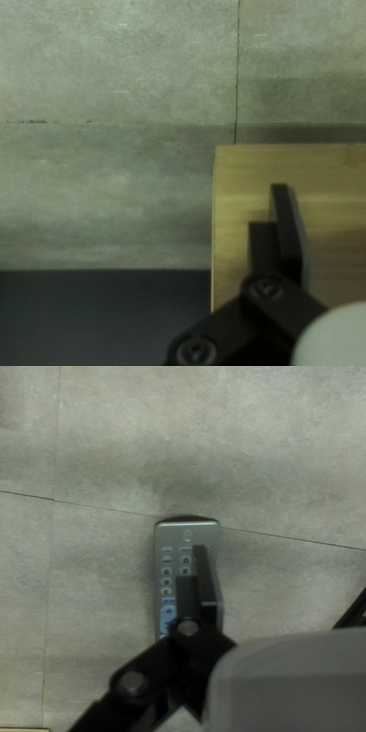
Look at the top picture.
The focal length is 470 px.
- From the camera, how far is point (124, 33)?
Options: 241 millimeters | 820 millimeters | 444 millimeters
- 241 millimeters
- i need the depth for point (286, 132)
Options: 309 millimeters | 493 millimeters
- 309 millimeters
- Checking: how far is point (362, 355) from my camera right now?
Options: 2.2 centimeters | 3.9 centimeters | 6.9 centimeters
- 6.9 centimeters
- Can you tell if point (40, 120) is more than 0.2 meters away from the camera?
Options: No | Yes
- Yes
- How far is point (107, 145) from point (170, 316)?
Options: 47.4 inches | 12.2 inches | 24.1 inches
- 12.2 inches
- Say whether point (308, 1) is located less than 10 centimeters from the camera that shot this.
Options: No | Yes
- No
